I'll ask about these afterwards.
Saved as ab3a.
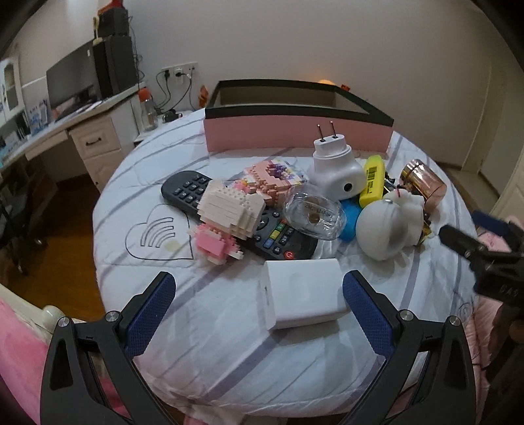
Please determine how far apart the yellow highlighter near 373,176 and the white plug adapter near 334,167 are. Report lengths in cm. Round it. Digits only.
5
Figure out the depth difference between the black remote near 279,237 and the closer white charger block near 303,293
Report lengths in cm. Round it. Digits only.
5
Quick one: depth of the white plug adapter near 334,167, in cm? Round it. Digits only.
16
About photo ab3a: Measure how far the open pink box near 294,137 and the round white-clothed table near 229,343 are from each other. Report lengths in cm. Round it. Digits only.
24
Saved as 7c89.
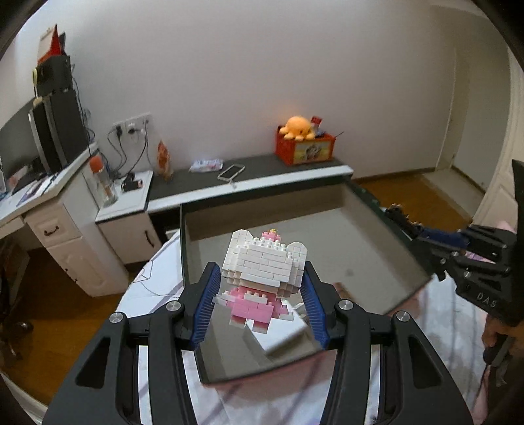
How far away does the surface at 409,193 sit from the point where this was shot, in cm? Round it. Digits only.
168
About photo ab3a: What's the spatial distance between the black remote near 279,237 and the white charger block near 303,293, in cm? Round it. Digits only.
5
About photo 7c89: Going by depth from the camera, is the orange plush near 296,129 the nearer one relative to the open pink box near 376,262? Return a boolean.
false
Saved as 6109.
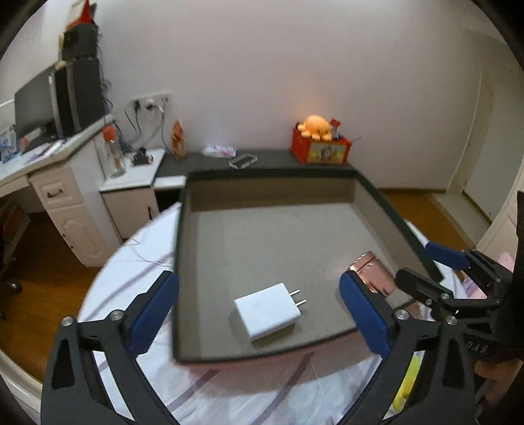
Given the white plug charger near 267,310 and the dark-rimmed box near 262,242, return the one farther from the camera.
dark-rimmed box
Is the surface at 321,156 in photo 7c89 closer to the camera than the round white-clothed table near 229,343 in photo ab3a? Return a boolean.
false
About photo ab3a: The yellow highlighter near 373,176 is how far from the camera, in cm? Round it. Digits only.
18
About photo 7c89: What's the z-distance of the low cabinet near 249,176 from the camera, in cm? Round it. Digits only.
106
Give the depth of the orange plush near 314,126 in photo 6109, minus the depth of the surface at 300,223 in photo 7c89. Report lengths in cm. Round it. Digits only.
69
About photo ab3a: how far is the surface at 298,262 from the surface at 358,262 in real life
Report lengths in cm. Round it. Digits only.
6
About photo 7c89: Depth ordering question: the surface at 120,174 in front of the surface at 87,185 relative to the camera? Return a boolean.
false
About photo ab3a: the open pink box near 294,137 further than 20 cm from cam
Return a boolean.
true
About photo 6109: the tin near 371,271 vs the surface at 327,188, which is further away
surface at 327,188
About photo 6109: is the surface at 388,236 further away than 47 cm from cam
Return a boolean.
false
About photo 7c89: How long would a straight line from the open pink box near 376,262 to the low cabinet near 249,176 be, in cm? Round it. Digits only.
88
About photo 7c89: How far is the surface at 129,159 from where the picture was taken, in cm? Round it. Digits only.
100
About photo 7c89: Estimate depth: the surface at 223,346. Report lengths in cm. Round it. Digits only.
18
